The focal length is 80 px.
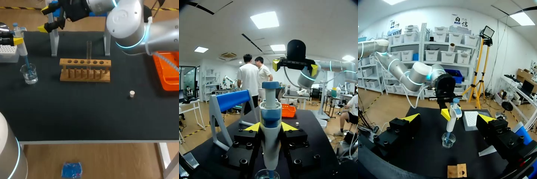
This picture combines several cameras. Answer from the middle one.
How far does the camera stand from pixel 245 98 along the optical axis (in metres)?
0.458

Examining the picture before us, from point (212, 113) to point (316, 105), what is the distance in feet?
14.094

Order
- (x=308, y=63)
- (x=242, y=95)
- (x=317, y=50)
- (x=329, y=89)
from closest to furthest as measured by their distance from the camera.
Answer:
(x=308, y=63)
(x=242, y=95)
(x=317, y=50)
(x=329, y=89)

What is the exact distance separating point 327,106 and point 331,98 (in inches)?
70.24

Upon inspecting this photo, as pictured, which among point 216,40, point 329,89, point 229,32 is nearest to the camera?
point 229,32

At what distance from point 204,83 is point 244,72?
138.71 inches

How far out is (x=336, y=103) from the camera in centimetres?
302.6

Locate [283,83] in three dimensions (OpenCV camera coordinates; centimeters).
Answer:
(105.2, -40.6, 546.0)

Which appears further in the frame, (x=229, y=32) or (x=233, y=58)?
(x=233, y=58)

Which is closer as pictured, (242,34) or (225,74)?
(242,34)

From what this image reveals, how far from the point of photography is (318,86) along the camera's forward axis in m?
4.901

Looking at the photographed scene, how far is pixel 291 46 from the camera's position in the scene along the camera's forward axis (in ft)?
0.790

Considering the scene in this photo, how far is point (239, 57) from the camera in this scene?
434.1 centimetres

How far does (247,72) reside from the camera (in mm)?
1358

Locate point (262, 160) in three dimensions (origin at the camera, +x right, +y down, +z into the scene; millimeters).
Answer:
(-25, 300, 235)

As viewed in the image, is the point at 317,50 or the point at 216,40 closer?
the point at 216,40

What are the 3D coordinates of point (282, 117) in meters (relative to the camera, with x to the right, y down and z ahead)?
(0.124, 0.260, 0.684)

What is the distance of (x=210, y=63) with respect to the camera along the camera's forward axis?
3672 mm

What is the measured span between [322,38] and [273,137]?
9.778 ft

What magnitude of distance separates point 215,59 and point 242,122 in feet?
16.651

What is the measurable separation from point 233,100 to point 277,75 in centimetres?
537.7

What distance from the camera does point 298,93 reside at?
7.550ft

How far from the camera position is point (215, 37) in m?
1.772
